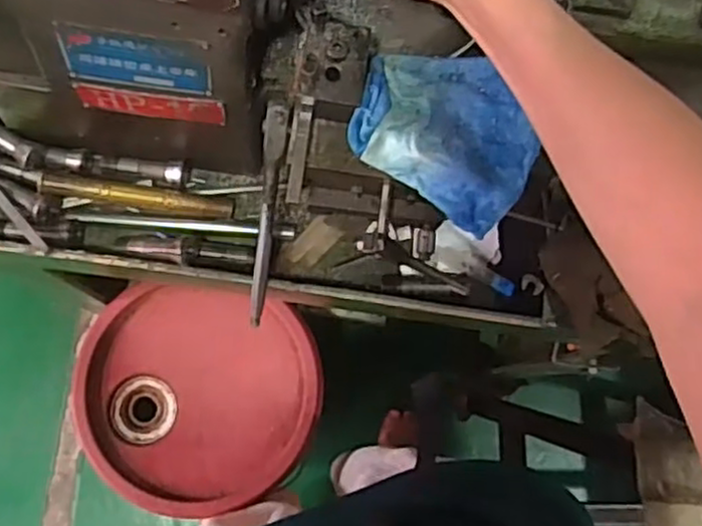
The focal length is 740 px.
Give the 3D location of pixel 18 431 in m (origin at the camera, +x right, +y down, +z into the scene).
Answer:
(-0.551, 0.276, 1.222)

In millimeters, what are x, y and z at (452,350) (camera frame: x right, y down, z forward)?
(172, 149, 1304)

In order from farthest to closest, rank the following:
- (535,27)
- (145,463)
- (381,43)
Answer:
(145,463) > (381,43) > (535,27)

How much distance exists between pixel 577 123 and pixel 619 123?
21mm

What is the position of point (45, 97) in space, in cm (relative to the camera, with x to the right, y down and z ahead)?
(-26.0, -14.1, 61.2)

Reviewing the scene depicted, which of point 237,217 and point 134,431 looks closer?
point 237,217

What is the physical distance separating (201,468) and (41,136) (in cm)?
47.6

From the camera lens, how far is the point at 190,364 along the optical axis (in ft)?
3.093

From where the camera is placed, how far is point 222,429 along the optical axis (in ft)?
3.065

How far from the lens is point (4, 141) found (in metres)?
0.620

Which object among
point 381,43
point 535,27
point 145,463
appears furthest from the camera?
point 145,463

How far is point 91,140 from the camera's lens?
0.640 meters

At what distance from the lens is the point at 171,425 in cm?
93.4

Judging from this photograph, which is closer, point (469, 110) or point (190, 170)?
point (469, 110)

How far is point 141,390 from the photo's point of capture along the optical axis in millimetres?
933

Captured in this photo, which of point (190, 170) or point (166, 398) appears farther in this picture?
point (166, 398)

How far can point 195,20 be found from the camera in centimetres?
44.7

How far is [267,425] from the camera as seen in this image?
930 mm

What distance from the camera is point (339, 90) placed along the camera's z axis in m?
0.430

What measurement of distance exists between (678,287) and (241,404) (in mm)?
707

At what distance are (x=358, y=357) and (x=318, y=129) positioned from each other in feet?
2.919

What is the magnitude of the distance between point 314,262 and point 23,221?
0.803 feet

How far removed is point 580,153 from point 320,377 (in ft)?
2.080
